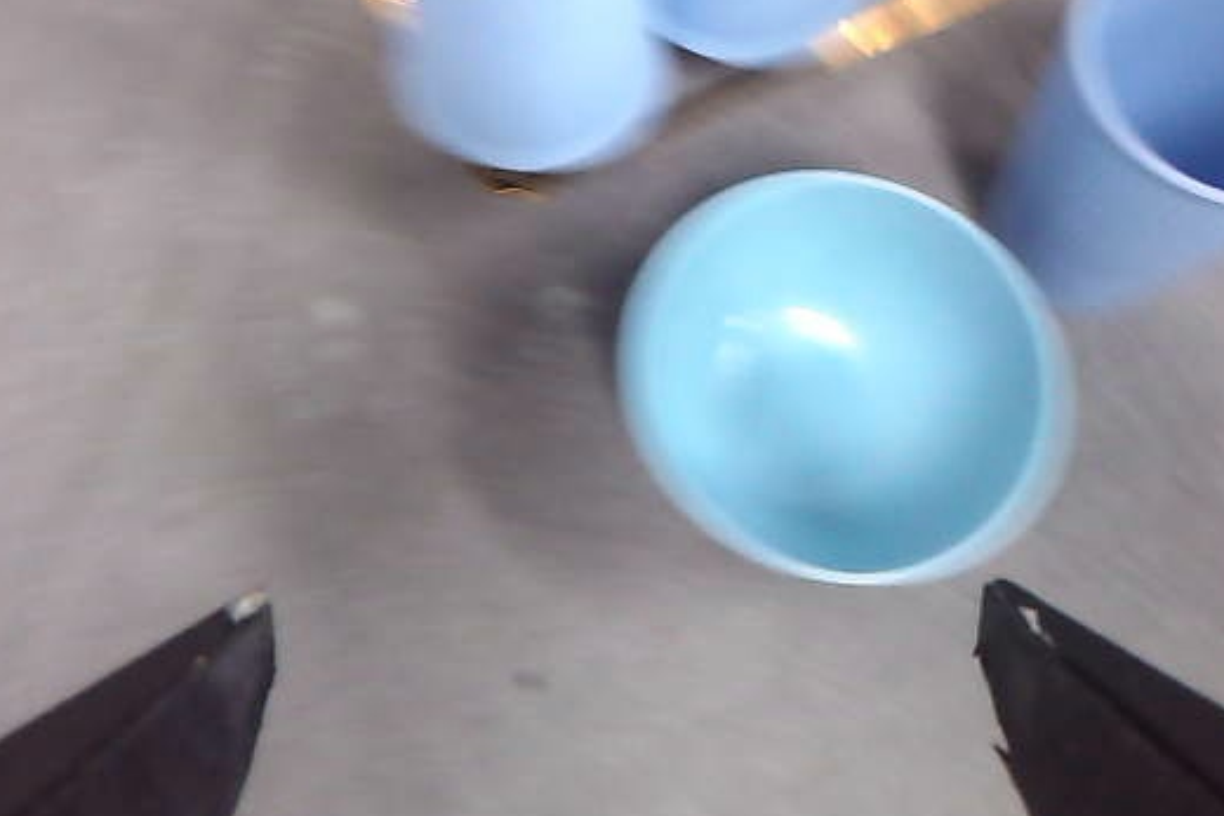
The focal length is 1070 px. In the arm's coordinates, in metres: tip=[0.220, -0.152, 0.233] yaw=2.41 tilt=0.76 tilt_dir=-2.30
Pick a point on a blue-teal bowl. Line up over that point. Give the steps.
Blue-teal bowl: at (843, 375)
Spot straight below the gripper: (634, 740)
Offset right in the picture ≈ 0.068 m
Offset up in the picture ≈ 0.110 m
Picture right, in the arm's axes = (cos(yaw), sin(yaw)) = (cos(2.41), sin(2.41)) = (-0.744, 0.668)
Picture up, in the arm's axes = (-sin(yaw), cos(yaw)) = (-0.668, -0.744)
Move = offset right × picture right + offset up × picture up = 0.068 × (-0.744, 0.668) + 0.110 × (-0.668, -0.744) = (-0.124, -0.036) m
New position = tip + move = (0.220, -0.152) + (-0.124, -0.036) = (0.096, -0.188) m
Length of the move = √((-0.124)² + (-0.036)²) = 0.129 m
Lined up before the move (within 0.02 m)? 0.129 ≥ 0.02, so no
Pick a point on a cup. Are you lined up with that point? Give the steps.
Cup: at (526, 55)
Spot straight below the gripper: (634, 740)
Offset right in the picture ≈ -0.030 m
Offset up in the picture ≈ 0.171 m
Picture right, in the arm's axes = (cos(yaw), sin(yaw)) = (cos(2.41), sin(2.41)) = (-0.744, 0.668)
Picture up, in the arm's axes = (-sin(yaw), cos(yaw)) = (-0.668, -0.744)
Move = offset right × picture right + offset up × picture up = -0.030 × (-0.744, 0.668) + 0.171 × (-0.668, -0.744) = (-0.092, -0.147) m
New position = tip + move = (0.220, -0.152) + (-0.092, -0.147) = (0.128, -0.299) m
Length of the move = √((-0.092)² + (-0.147)²) = 0.173 m
Lined up (within 0.02 m)? 0.173 ≥ 0.02, so no
